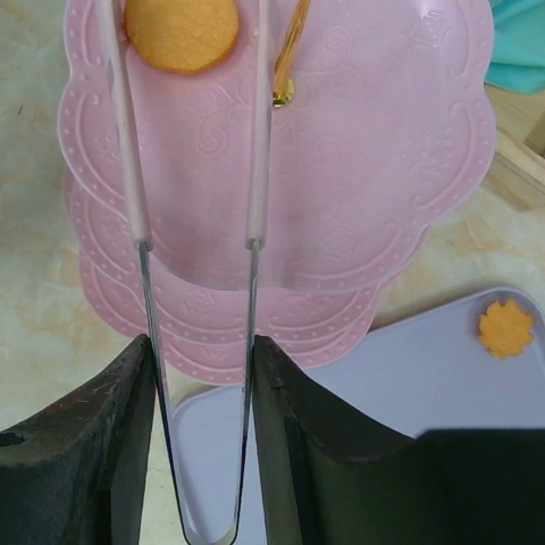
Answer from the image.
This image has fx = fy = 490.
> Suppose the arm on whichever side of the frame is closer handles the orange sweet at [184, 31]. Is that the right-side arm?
No.
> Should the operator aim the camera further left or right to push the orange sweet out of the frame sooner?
Right.
